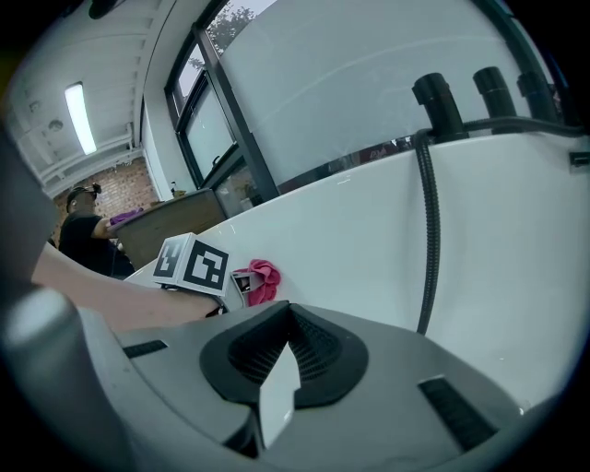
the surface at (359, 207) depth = 15.4cm
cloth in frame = Yes
